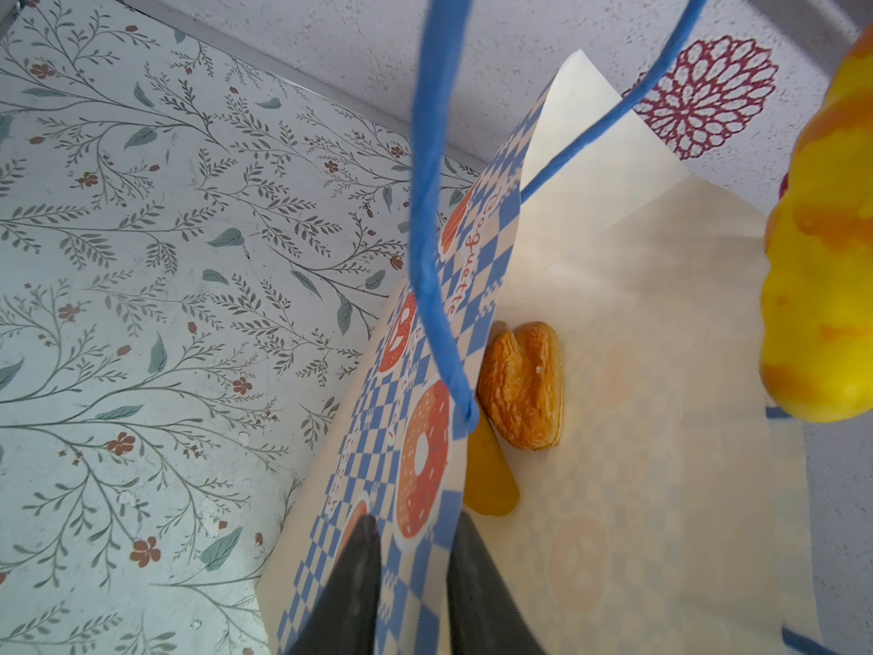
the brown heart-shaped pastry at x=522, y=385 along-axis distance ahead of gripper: 18.9 cm.
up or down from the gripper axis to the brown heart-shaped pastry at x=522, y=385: Down.
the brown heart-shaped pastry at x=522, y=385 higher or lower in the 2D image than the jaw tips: Higher.
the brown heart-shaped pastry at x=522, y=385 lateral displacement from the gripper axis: 9.1 cm right.
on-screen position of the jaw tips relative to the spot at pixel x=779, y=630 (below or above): Above.
